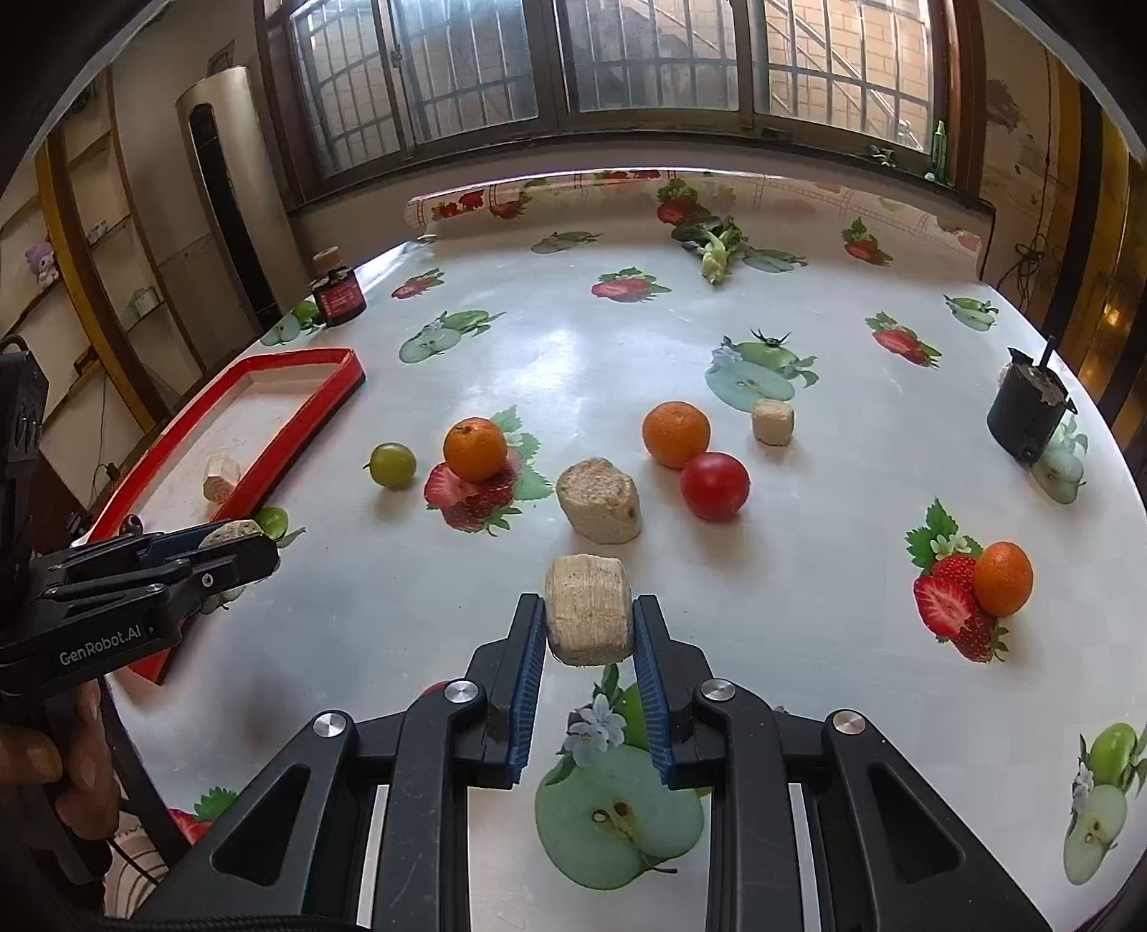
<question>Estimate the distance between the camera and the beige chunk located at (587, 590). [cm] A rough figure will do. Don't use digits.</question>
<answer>twelve centimetres</answer>
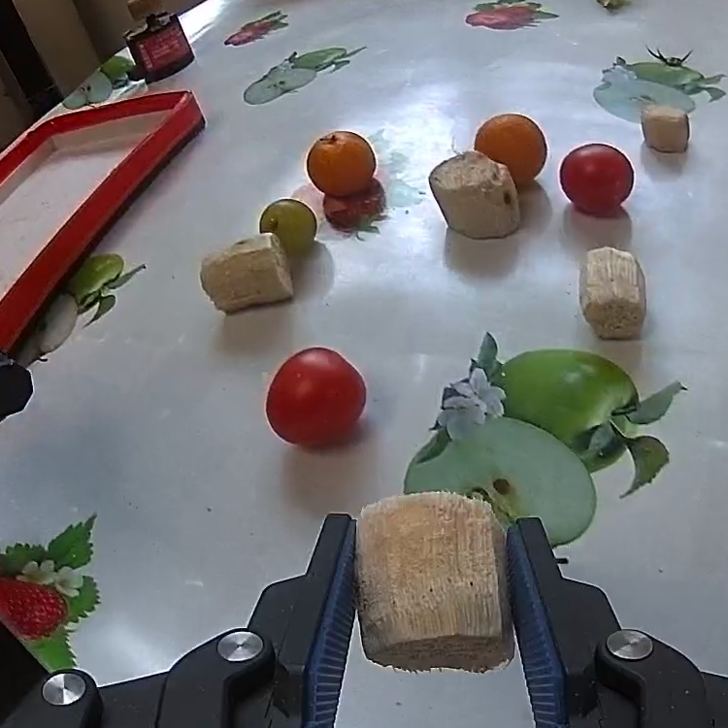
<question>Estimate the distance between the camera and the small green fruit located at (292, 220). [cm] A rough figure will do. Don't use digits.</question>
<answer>twenty-six centimetres</answer>
